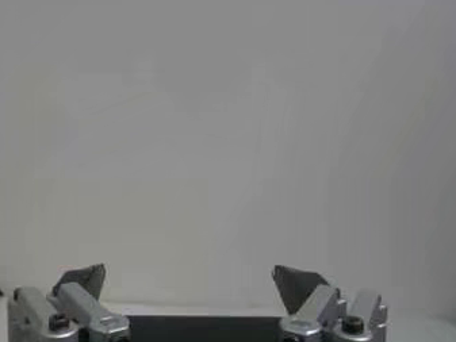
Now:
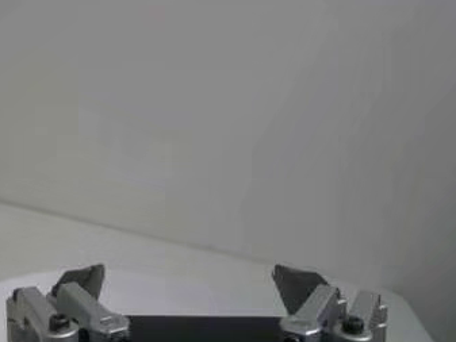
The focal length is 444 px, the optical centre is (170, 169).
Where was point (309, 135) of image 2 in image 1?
[331, 185]
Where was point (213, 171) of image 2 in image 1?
[245, 234]
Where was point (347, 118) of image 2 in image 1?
[364, 163]
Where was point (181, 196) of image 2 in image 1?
[220, 263]
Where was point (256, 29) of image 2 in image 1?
[260, 96]
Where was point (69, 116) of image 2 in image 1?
[99, 207]
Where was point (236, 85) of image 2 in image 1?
[251, 151]
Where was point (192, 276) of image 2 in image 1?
out of view
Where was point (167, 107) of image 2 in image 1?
[189, 183]
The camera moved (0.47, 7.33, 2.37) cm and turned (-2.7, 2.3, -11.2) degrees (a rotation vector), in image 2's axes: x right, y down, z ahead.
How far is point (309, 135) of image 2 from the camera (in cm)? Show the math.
Match in image 1: (331, 185)
Lens distortion: small
Without the rotation = (331, 185) rotated by (2.7, -2.3, 11.2) degrees = (307, 193)
Disparity in y = 193 - 135 = 58 px
Pixels from centre = 193 - 169 = 24 px
Depth = (focal length · move down - pixels from centre · move ahead) / disparity = (444 · 7.33 - 24 · 2.37) / 58 = (3254.52 - 56.88) / 58 = 3197.64 / 58 = 55.1 cm
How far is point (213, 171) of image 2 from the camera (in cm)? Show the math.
Match in image 1: (245, 234)
Lens distortion: small
Without the rotation = (245, 234) rotated by (2.7, -2.3, 11.2) degrees = (215, 224)
Disparity in y = 224 - 171 = 53 px
Pixels from centre = 224 - 169 = 55 px
Depth = (focal length · move down - pixels from centre · move ahead) / disparity = (444 · 7.33 - 55 · 2.37) / 53 = (3254.52 - 130.35) / 53 = 3124.17 / 53 = 58.9 cm
